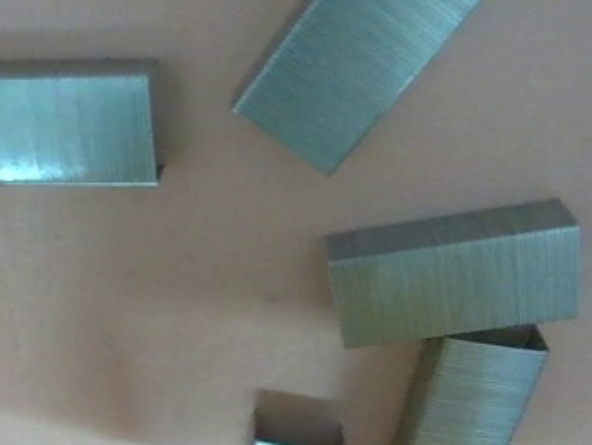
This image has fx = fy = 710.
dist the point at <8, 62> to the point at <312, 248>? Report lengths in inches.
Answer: About 1.6 inches
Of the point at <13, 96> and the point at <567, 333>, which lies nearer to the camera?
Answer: The point at <13, 96>
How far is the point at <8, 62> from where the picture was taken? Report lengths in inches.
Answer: About 2.9 inches
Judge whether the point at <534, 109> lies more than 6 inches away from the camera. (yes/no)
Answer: No
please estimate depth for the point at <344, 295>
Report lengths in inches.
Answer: About 3.2 inches
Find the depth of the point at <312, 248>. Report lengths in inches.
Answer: About 3.3 inches
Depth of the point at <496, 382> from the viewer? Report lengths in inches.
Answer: About 3.5 inches
